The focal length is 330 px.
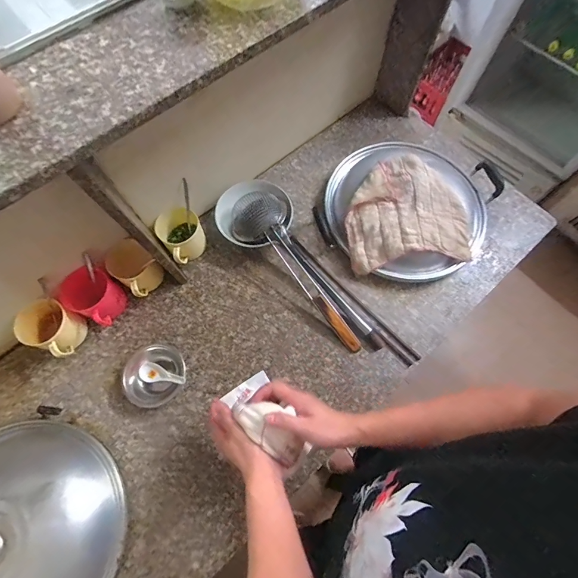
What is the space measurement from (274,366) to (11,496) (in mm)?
507

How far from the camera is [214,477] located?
0.665 m

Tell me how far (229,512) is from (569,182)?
1.850 m

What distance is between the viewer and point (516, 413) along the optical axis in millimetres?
416

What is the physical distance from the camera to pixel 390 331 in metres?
0.760

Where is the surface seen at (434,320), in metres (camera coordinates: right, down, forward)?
(0.334, 0.072, 0.771)

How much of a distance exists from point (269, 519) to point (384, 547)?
15.8 centimetres

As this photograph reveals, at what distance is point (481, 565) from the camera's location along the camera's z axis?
0.271 m

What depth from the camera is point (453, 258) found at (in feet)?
2.504

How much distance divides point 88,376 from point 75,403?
0.057m

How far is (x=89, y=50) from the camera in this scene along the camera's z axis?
43.5 cm

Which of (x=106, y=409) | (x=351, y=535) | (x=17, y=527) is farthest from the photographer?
(x=106, y=409)

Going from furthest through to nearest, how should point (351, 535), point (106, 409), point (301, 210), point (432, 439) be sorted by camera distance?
point (301, 210) → point (106, 409) → point (432, 439) → point (351, 535)

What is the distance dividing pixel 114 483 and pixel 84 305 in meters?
0.357

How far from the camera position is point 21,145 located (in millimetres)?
383

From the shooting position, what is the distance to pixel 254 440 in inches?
19.28

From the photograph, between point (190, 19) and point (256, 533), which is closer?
point (256, 533)

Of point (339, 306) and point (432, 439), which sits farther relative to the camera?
point (339, 306)

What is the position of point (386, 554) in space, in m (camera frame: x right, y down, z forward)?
(0.095, 0.258, 0.326)

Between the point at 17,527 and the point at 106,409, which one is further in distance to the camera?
the point at 106,409

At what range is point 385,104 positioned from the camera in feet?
3.272

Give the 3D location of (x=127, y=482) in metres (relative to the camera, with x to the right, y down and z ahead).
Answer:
(-0.314, 0.377, 0.650)

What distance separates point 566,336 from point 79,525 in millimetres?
1968
